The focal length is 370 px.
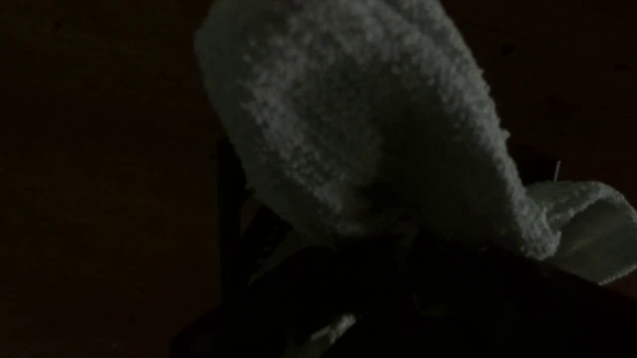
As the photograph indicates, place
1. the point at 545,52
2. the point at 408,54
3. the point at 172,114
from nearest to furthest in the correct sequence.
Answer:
the point at 408,54 < the point at 545,52 < the point at 172,114

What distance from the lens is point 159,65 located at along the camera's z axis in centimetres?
26.9

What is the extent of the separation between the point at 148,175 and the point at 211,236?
0.232 ft

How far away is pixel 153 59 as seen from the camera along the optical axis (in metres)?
0.268

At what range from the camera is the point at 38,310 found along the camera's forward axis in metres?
0.342

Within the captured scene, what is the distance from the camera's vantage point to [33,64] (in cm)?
27.5

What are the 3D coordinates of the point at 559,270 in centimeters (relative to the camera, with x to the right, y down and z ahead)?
(7.3, 2.8, 11.2)

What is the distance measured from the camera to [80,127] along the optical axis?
28.7 centimetres

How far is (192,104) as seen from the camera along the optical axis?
0.904ft

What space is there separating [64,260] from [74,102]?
143 millimetres

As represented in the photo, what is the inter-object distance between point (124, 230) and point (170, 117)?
0.110 meters

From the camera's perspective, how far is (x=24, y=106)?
0.936 ft

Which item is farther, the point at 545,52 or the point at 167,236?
the point at 167,236

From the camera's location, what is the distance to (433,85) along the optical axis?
0.085 meters

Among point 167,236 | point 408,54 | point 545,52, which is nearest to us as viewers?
point 408,54

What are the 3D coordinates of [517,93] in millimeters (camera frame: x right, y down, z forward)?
(139, -61, 257)

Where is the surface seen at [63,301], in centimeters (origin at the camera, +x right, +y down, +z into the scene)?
(-23.6, 11.1, 33.7)

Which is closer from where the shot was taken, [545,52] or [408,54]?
[408,54]

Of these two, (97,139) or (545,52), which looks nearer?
(545,52)

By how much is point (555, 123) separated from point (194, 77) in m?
0.263

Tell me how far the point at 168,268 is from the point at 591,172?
0.346 meters

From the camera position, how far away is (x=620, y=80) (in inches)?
9.84

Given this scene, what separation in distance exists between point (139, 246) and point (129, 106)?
0.120 metres
